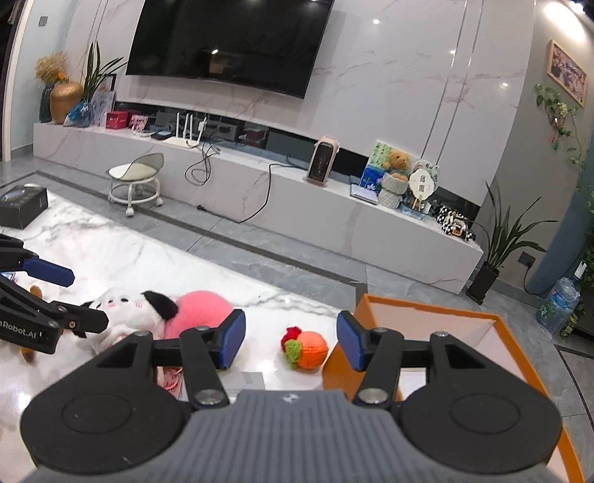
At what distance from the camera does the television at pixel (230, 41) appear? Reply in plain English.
Estimated at 114.5 cm.
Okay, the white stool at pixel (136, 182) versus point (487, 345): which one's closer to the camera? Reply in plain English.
point (487, 345)
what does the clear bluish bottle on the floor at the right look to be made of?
clear plastic
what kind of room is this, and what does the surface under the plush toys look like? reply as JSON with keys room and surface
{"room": "living room", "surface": "glossy white marble-look tabletop"}
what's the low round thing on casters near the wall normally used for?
sitting on
